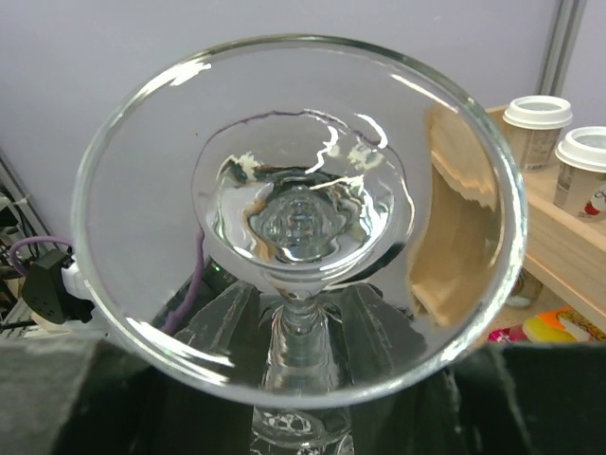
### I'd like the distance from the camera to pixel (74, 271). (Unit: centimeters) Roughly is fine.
40 centimeters

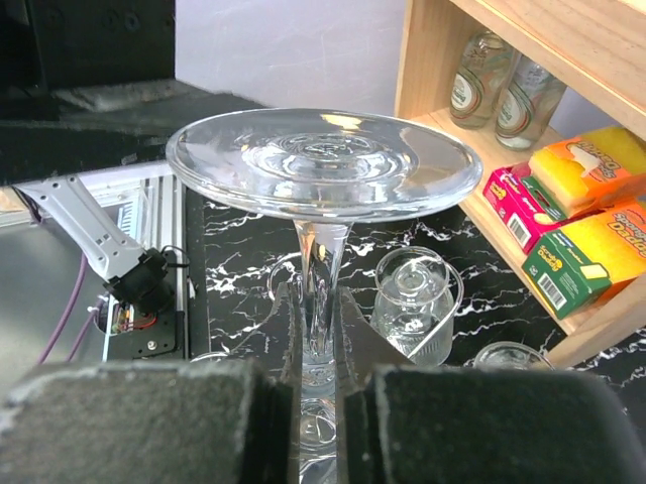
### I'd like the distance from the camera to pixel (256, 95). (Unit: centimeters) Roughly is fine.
75 centimeters

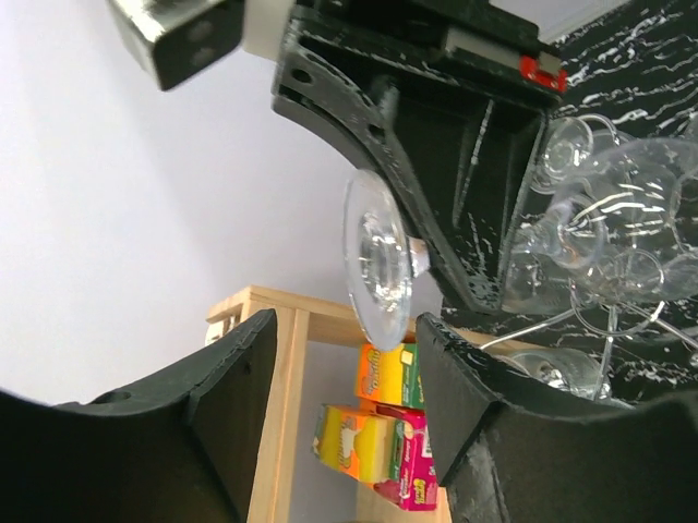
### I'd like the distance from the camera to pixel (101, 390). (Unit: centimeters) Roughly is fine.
55 centimeters

